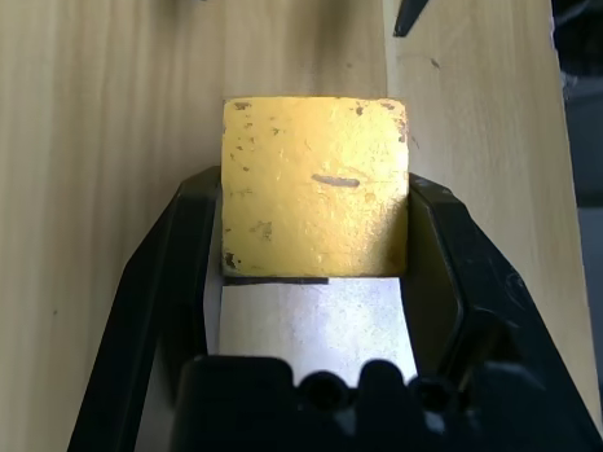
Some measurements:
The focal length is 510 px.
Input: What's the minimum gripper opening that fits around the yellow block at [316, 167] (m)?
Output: 0.040 metres or so.
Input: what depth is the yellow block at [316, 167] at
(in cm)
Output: Maybe 11.0 centimetres.
